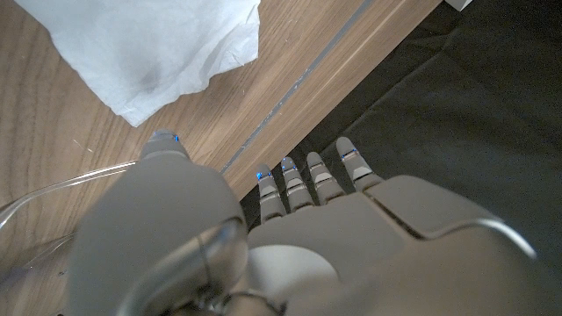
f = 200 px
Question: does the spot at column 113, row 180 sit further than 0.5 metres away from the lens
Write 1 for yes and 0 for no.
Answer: 0

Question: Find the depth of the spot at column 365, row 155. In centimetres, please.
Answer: ~53.8 centimetres

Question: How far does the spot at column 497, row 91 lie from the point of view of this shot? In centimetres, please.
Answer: ~40.5 centimetres

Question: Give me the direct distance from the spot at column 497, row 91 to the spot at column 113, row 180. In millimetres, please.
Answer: ~701 millimetres

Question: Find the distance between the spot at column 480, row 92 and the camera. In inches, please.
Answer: ~16.4 inches

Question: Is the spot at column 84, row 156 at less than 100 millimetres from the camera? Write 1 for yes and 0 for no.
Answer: 0

